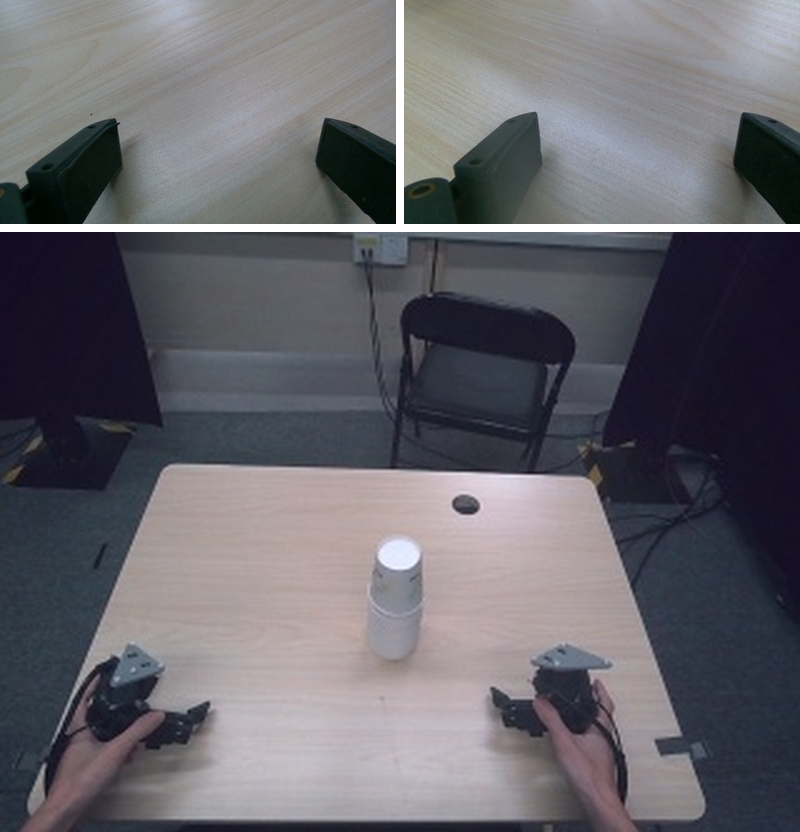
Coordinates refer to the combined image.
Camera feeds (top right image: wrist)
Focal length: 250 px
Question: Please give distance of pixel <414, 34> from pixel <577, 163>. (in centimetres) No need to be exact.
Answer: 12 cm.

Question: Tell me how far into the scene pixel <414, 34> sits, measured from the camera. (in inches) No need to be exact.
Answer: 6 in.

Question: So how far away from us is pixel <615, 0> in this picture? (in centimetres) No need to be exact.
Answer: 15 cm.

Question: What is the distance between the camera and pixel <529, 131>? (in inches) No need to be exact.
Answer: 3 in.

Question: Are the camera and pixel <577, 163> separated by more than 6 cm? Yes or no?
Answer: Yes.

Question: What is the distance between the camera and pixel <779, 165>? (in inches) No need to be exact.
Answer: 3 in.

